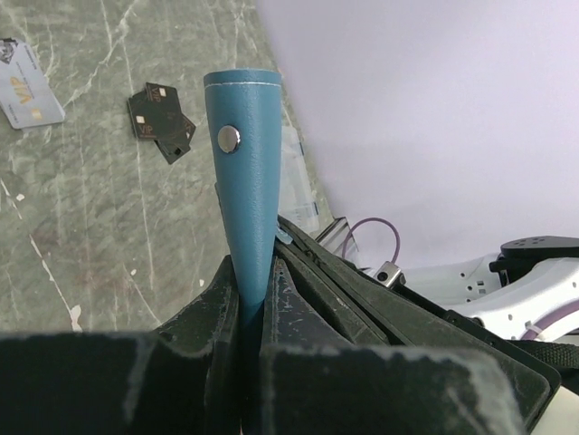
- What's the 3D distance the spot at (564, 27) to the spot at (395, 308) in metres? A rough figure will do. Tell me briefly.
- Straight line: 0.71 m.
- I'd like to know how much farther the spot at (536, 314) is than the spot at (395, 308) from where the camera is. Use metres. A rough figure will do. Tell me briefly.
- The spot at (536, 314) sits 0.20 m further back.
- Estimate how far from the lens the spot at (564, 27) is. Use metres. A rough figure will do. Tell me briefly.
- 0.63 m or so.
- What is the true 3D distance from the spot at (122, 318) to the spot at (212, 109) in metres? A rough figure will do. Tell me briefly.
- It's about 0.40 m.
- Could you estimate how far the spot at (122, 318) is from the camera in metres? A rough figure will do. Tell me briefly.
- Estimated at 0.43 m.
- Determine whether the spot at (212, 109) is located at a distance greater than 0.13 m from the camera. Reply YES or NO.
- NO
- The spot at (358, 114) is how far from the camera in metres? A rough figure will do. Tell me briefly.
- Looks like 0.84 m.
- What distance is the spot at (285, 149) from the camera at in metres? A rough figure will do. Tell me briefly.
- Around 0.73 m.
